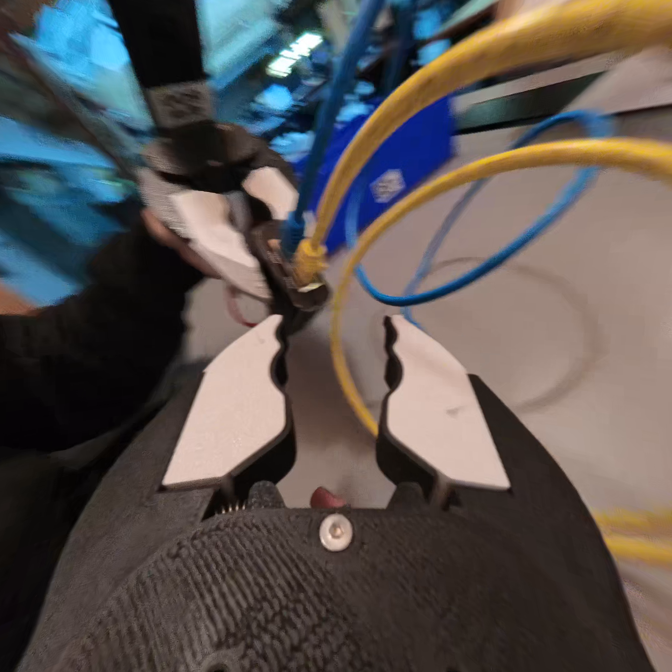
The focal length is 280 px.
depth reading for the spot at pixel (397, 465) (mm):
70
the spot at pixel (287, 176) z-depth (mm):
195
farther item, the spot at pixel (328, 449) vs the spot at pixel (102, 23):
spot at pixel (102, 23)
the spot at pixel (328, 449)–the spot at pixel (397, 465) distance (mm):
154
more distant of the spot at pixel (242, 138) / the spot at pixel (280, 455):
spot at pixel (242, 138)
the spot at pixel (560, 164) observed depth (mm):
72
